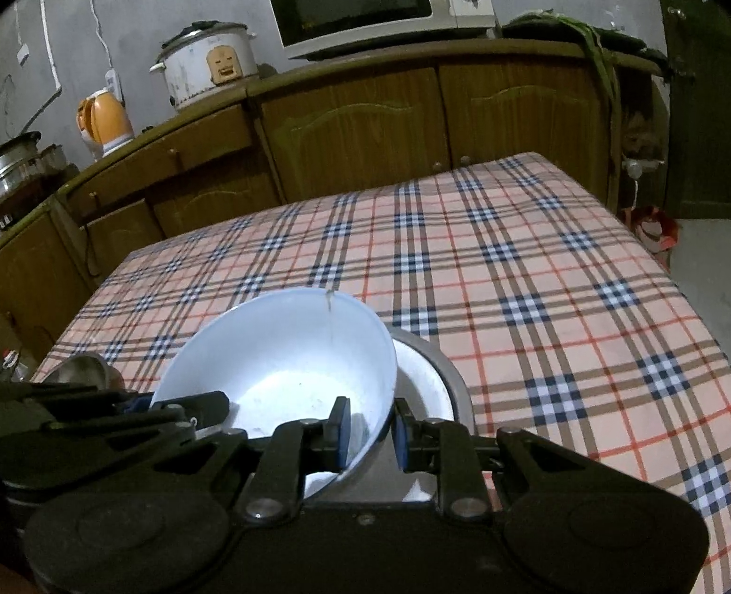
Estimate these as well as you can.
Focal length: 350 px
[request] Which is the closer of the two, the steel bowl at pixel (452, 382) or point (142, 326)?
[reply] the steel bowl at pixel (452, 382)
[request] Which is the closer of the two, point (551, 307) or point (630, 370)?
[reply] point (630, 370)
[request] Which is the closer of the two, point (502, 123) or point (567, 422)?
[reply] point (567, 422)
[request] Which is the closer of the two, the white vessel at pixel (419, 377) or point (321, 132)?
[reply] the white vessel at pixel (419, 377)
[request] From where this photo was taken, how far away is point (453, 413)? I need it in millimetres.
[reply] about 173mm
